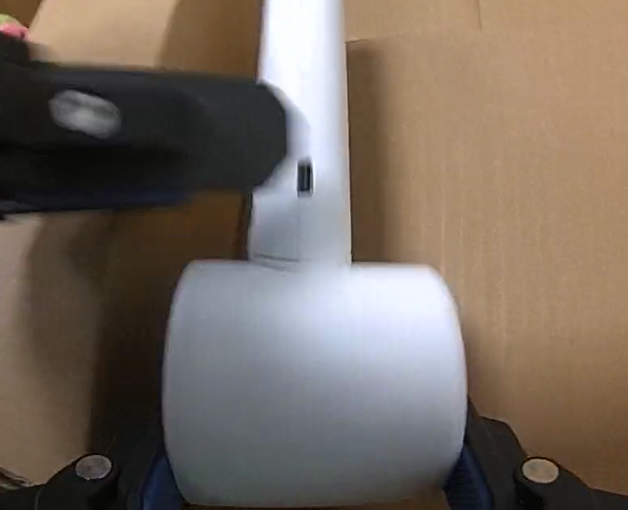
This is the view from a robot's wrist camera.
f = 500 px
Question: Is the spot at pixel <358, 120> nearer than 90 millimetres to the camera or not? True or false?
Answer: false

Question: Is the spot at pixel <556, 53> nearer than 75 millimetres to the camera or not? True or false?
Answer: false

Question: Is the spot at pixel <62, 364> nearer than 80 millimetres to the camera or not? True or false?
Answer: false

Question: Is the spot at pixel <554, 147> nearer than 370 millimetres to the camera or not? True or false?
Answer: true

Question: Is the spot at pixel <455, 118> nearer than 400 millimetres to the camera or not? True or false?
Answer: true

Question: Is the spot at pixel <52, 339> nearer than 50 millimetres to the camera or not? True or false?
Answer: false

